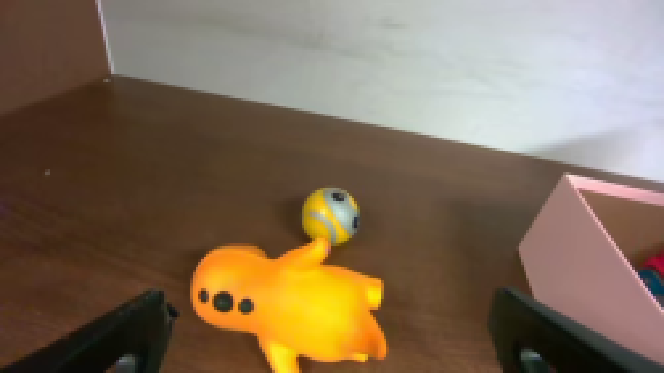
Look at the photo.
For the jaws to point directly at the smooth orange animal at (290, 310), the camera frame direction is down.
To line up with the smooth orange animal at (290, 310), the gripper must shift left.
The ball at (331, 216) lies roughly 21.1 centimeters from the fingertips.
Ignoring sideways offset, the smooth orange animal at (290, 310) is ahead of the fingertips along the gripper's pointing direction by 8.6 centimeters.
